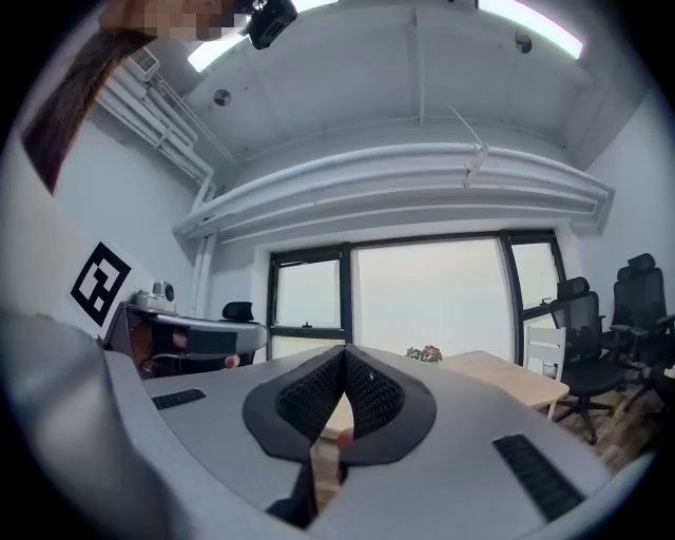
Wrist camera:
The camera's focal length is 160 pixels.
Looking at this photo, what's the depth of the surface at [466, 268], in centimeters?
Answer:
about 131.7 centimeters
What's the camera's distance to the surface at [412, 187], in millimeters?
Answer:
about 1070 millimeters
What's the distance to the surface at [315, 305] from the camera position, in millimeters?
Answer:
about 1601 millimeters
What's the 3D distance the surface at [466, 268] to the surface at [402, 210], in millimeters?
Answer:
about 850 millimeters
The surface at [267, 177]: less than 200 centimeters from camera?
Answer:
yep
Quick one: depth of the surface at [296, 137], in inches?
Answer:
about 64.4 inches
